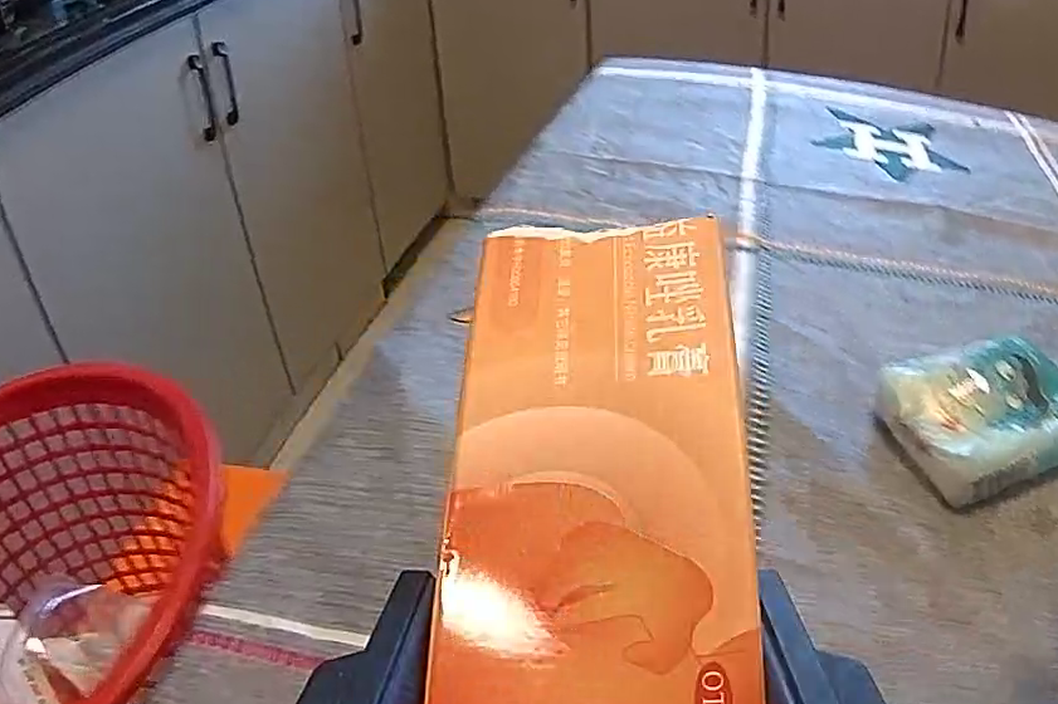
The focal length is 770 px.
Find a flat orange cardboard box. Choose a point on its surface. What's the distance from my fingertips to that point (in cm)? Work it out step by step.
Where the fingertips would meet: at (588, 590), depth ≈ 13.1 cm
Flat orange cardboard box: at (608, 511), depth ≈ 11.2 cm
Ahead = object depth − fingertip depth = 11.2 − 13.1 = -1.9 cm
Right of the fingertips ≈ 0.3 cm
Down from the fingertips ≈ -1.7 cm
Total distance = √(ahead² + right² + down²) = √((-1.9)² + 0.3² + (-1.7)²) = 2.6 cm
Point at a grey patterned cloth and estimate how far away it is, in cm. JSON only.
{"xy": [910, 259], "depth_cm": 35.1}
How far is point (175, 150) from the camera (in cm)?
88.1
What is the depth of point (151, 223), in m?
0.87
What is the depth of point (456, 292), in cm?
32.1
